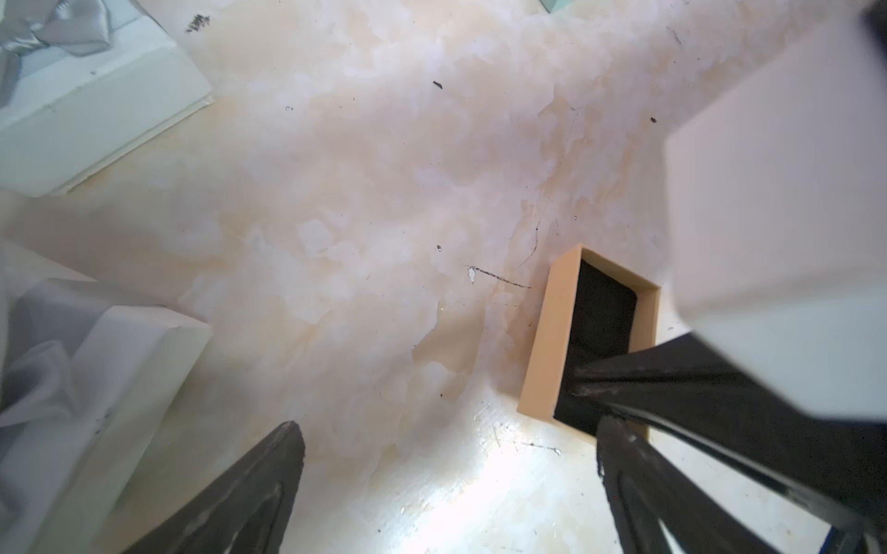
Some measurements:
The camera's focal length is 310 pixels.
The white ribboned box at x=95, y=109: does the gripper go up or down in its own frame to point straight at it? up
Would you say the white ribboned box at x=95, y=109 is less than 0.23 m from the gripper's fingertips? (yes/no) yes
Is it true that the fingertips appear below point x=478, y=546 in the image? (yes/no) no
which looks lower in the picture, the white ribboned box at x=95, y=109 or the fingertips the fingertips
